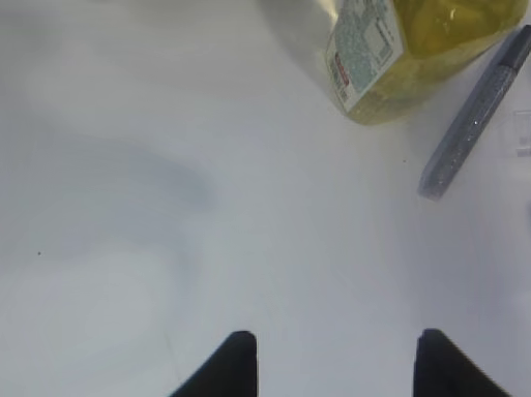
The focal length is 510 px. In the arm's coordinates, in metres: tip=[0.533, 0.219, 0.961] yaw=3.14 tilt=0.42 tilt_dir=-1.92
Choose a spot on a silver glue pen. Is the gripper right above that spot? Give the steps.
Silver glue pen: pixel (473, 119)
Going straight down, the gripper lands at: (285, 291)
Error right in the picture ≈ 0.118 m
Error up in the picture ≈ 0.109 m
Picture right, in the arm's axes = (cos(yaw), sin(yaw)) = (cos(3.14), sin(3.14)) = (-1.000, 0.002)
Picture up, in the arm's axes = (-sin(yaw), cos(yaw)) = (-0.002, -1.000)
Move = error right × picture right + error up × picture up = 0.118 × (-1.000, 0.002) + 0.109 × (-0.002, -1.000) = (-0.118, -0.109) m
New position = tip + move = (0.533, 0.219) + (-0.118, -0.109) = (0.415, 0.110) m
Length of the move = √((-0.118)² + (-0.109)²) = 0.161 m
Lined up (within 0.02 m)? 0.161 ≥ 0.02, so no
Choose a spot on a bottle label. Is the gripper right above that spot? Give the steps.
Bottle label: pixel (364, 46)
Going straight down, the gripper lands at: (285, 291)
Error right in the picture ≈ 0.031 m
Error up in the picture ≈ 0.121 m
Picture right, in the arm's axes = (cos(yaw), sin(yaw)) = (cos(3.14), sin(3.14)) = (-1.000, 0.002)
Picture up, in the arm's axes = (-sin(yaw), cos(yaw)) = (-0.002, -1.000)
Move = error right × picture right + error up × picture up = 0.031 × (-1.000, 0.002) + 0.121 × (-0.002, -1.000) = (-0.031, -0.121) m
New position = tip + move = (0.533, 0.219) + (-0.031, -0.121) = (0.502, 0.098) m
Length of the move = √((-0.031)² + (-0.121)²) = 0.125 m
Lined up (within 0.02 m)? 0.125 ≥ 0.02, so no
